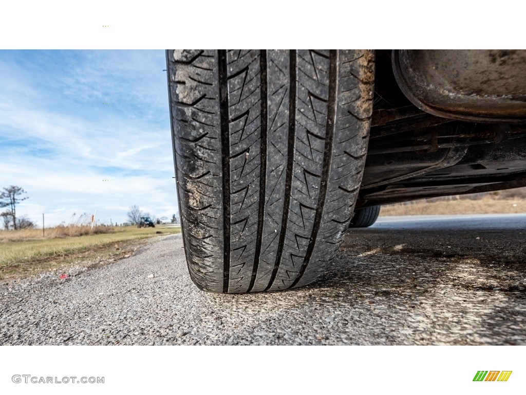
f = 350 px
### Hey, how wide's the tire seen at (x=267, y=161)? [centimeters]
Something like 23.4 cm.

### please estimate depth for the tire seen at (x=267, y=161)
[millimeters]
The tire seen at (x=267, y=161) sits about 436 mm away.

